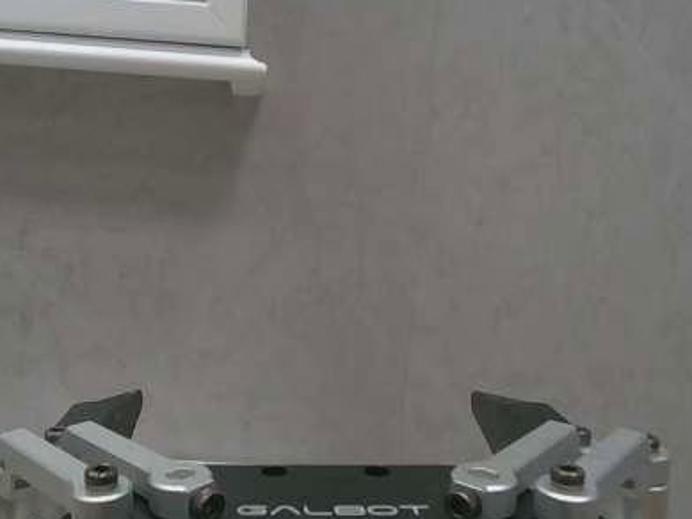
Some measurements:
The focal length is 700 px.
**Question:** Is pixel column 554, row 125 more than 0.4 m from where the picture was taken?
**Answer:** Yes

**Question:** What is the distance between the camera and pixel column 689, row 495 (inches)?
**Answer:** 30 in

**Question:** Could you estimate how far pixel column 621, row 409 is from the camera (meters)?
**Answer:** 0.74 m

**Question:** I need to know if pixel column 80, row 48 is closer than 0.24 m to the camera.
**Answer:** No

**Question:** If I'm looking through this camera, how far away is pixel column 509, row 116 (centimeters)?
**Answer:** 69 cm

